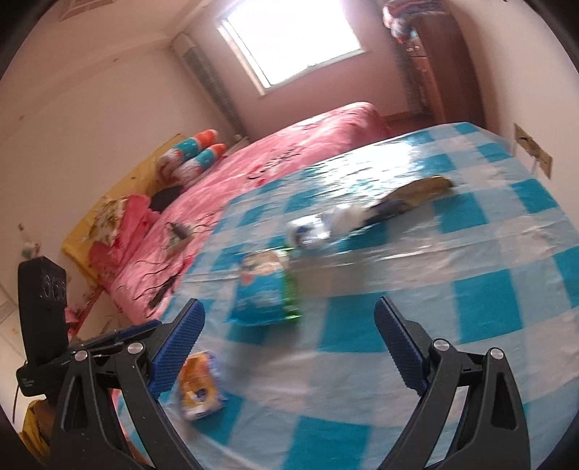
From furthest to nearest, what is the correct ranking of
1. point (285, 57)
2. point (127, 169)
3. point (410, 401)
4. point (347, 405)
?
point (285, 57) > point (127, 169) > point (347, 405) > point (410, 401)

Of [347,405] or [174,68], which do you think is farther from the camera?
[174,68]

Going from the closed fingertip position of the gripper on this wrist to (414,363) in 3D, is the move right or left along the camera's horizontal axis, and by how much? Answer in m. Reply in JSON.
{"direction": "right", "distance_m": 0.045}

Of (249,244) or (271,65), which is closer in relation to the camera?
(249,244)

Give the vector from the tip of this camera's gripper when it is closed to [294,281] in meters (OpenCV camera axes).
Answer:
(0.001, 0.012, 0.122)

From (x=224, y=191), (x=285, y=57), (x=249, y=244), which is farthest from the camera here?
(x=285, y=57)

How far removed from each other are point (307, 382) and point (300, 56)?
295.9 cm

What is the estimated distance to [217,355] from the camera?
0.721ft

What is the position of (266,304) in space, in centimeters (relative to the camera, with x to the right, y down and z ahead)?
(-2.4, 6.3, 20.6)

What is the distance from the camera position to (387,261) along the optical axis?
0.205 metres

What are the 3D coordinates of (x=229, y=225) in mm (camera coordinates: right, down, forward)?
(-137, -30, 471)

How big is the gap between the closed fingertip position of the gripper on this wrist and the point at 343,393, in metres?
0.088

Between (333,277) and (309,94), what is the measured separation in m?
2.703

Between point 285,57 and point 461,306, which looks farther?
point 285,57

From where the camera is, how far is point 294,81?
7.206 ft

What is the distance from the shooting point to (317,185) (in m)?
0.399

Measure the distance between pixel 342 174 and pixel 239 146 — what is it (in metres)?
2.584

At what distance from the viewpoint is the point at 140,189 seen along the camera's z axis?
191.0 centimetres

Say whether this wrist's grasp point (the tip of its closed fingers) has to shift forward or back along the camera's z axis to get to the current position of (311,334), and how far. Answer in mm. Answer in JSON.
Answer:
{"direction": "forward", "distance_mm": 60}

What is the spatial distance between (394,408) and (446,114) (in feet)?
5.212

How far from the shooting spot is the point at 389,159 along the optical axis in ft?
1.127

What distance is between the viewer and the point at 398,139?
380 millimetres

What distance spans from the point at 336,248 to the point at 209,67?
10.945 feet

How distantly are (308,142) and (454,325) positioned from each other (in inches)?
39.74

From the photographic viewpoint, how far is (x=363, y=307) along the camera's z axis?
184mm

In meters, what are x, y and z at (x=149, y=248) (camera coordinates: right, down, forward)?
(-0.894, 0.064, 1.190)

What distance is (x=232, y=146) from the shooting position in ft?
8.859
